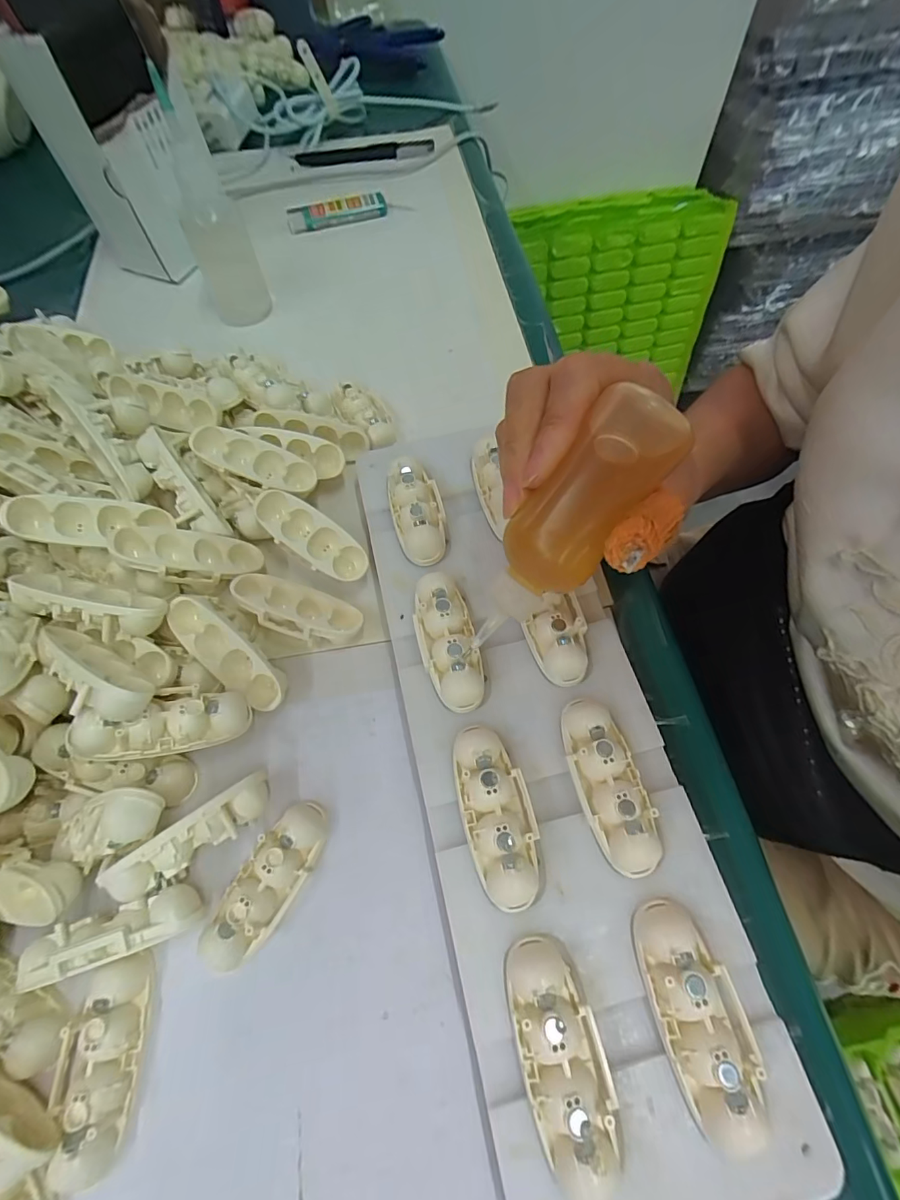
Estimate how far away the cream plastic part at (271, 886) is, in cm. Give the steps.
Endpoints: (319, 804), (212, 969)
True size: about 7.7 cm
Size in the image = sqrt((319 - 212)^2 + (969 - 804)^2) = 197 px
Focal length: about 500 px
Distance from the camera = focal length * true size / size in the image = 500 * 7.7 / 197 = 19.5 cm
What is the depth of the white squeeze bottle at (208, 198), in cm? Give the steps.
Endpoints: (148, 59), (252, 324)
True size: about 17.8 cm
Size in the image = sqrt((252 - 148)^2 + (324 - 59)^2) = 285 px
Distance from the camera = focal length * true size / size in the image = 500 * 17.8 / 285 = 31.2 cm
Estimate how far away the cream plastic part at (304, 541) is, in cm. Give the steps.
Endpoints: (256, 497), (366, 574)
True size: about 6.8 cm
Size in the image = sqrt((366 - 256)^2 + (574 - 497)^2) = 134 px
Distance from the camera = focal length * true size / size in the image = 500 * 6.8 / 134 = 25.4 cm
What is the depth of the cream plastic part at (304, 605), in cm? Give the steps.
Endpoints: (229, 588), (360, 631)
True size: about 6.7 cm
Size in the image = sqrt((360 - 229)^2 + (631 - 588)^2) = 138 px
Distance from the camera = focal length * true size / size in the image = 500 * 6.7 / 138 = 24.3 cm
